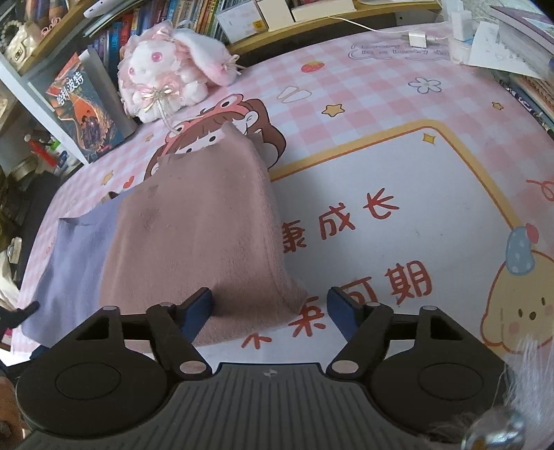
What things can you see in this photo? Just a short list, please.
Cloth, patterned mat, plush toy, books, shelves, black gripper
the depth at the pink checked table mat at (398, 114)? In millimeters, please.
220 mm
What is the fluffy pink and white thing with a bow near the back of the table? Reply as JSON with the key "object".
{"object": "plush toy"}
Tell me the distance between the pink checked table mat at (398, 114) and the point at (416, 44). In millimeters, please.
204 mm
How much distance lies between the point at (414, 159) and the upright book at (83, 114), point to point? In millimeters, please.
592 mm
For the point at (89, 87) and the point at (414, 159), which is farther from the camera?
The point at (89, 87)
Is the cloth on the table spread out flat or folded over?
The cloth is partly folded over, with its near edge turned up.
